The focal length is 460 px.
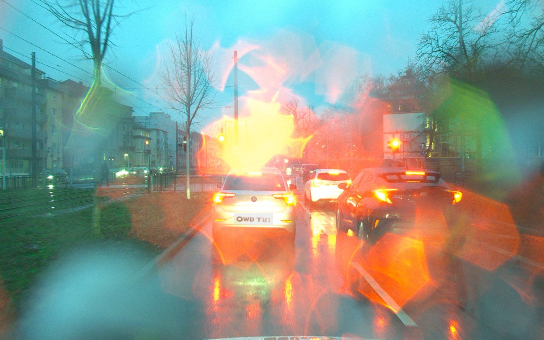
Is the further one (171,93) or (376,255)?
(171,93)

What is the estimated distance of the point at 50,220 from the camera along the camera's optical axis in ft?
40.2

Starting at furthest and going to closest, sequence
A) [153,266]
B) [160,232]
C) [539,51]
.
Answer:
1. [539,51]
2. [160,232]
3. [153,266]

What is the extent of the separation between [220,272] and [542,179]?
39.9ft

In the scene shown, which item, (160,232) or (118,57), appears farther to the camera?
(160,232)

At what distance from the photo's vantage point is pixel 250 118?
116 feet

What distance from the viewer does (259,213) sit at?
8787mm

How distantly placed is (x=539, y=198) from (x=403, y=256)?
8629 millimetres

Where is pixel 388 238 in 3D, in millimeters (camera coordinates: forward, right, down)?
(7469, 1829, 1101)

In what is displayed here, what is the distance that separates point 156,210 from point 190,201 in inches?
117

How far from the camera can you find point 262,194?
8823 millimetres

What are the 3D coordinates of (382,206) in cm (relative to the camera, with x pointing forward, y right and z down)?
(758, 175, 62)

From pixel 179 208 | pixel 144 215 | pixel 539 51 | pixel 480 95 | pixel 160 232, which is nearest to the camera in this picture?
pixel 160 232

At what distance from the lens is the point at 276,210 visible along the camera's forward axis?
8.84 m

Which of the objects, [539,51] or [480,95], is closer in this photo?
[539,51]

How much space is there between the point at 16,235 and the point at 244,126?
2626 centimetres

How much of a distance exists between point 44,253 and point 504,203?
47.0 ft

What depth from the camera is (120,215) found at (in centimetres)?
1301

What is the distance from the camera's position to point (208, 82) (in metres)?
18.3

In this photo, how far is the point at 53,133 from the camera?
3066 inches

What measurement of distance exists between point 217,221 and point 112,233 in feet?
7.77

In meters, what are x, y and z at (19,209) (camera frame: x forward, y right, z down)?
(15.74, -8.83, 1.40)

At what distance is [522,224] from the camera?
11898 mm
